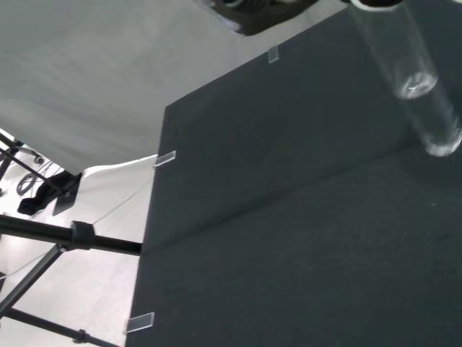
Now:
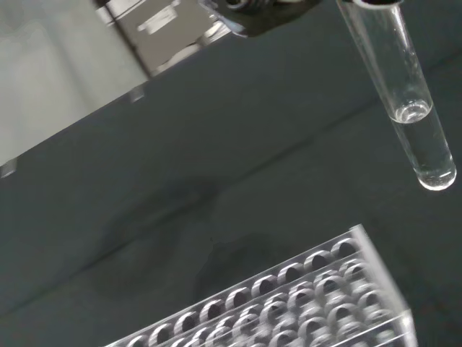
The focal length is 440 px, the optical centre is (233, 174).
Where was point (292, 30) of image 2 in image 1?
out of view
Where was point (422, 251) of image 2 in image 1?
out of view
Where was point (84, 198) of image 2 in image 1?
[377, 85]
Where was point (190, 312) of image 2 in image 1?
out of view
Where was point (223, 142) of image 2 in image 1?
out of view
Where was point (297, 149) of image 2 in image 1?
out of view
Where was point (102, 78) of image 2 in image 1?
out of view
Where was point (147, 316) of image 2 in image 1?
out of view
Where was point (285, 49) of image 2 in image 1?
out of view
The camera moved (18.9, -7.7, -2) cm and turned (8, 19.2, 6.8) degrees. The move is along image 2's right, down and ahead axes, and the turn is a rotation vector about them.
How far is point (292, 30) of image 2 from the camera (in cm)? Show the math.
In image 1: out of view, so can't triangulate
Estimated depth ≈ 71.6 cm
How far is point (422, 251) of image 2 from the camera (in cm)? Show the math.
In image 1: out of view, so can't triangulate
Estimated depth ≈ 40.9 cm
